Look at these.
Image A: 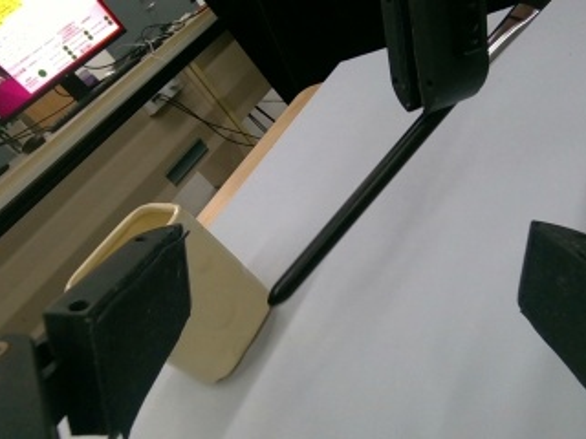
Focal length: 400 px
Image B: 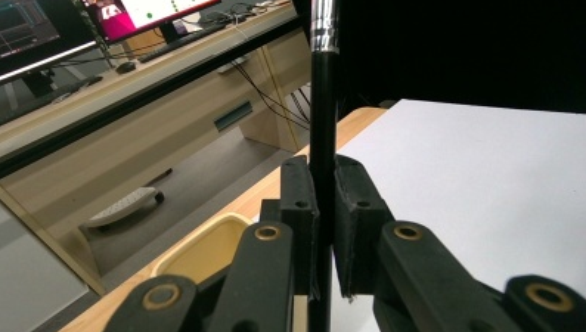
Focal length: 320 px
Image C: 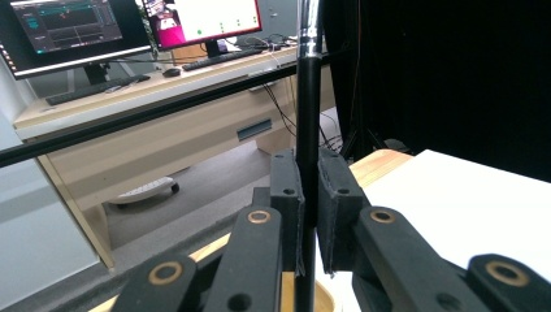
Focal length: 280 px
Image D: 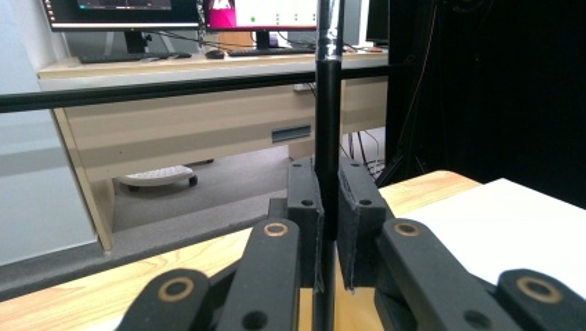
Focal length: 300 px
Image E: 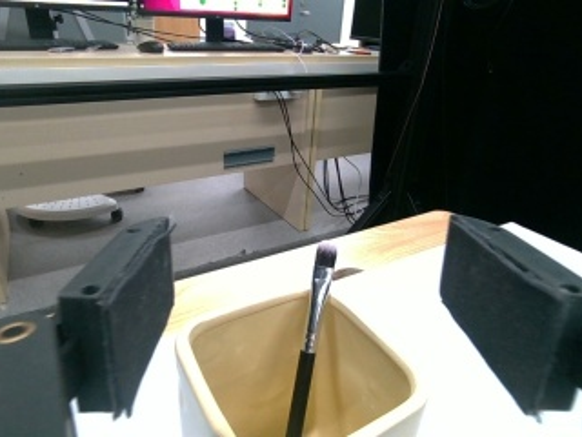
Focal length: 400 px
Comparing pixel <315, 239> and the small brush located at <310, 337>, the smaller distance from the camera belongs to the small brush located at <310, 337>.
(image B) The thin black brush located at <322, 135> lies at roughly 9.1 cm from the camera.
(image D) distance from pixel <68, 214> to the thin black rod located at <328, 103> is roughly 140.2 cm
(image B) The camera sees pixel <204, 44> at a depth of 129.1 cm.
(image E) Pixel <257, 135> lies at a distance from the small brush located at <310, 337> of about 136.2 cm.
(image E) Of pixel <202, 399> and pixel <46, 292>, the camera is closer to pixel <202, 399>.
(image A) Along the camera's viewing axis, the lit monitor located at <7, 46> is 146.9 cm out.
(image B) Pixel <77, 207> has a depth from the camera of 123.1 cm.
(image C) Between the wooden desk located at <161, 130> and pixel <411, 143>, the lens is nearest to the wooden desk located at <161, 130>.
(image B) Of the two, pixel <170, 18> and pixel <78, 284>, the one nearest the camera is pixel <78, 284>.
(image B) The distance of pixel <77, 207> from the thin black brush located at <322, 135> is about 143.4 cm.
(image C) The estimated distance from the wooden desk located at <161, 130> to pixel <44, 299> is 85.7 cm.
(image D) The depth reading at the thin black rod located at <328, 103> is 9.2 cm.
